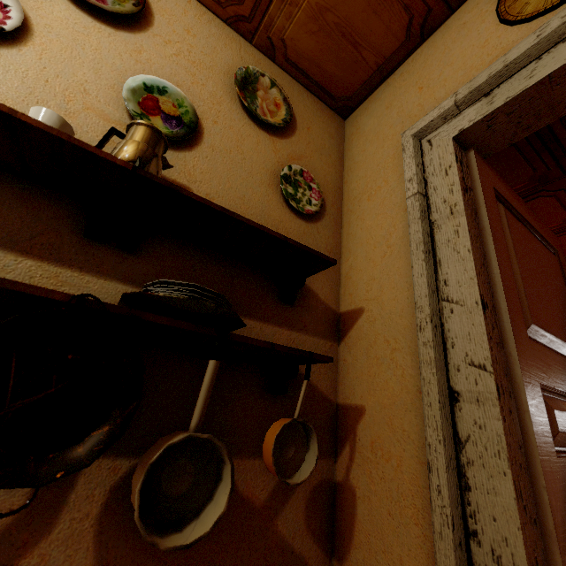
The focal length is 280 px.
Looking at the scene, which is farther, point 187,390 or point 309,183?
point 309,183

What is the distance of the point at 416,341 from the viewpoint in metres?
1.08

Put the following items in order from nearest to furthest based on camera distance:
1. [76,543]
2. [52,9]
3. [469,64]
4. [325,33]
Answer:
[76,543] → [52,9] → [469,64] → [325,33]

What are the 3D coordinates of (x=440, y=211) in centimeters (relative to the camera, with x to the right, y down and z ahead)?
(65, -29, 117)

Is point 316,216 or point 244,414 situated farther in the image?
point 316,216

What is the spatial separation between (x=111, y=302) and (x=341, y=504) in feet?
3.82

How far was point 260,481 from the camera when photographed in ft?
3.37

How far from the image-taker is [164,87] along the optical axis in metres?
1.23

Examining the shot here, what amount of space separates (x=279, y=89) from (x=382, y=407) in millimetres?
1764

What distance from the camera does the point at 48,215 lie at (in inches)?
34.9

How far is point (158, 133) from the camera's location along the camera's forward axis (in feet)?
3.17

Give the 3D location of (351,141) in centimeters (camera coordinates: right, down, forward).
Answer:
(46, -95, 191)

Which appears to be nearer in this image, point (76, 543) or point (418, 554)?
point (76, 543)

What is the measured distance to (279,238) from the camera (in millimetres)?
1025

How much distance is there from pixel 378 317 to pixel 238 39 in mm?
1750

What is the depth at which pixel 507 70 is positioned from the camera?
1088mm

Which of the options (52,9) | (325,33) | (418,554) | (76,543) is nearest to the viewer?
(76,543)

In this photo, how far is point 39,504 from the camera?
71 centimetres

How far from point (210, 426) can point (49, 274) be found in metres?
0.70

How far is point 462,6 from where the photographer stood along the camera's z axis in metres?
1.43

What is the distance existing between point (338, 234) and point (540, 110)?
96 cm

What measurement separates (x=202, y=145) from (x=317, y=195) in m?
0.66

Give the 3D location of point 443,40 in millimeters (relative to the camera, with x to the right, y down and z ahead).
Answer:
(834, -1261, 1470)
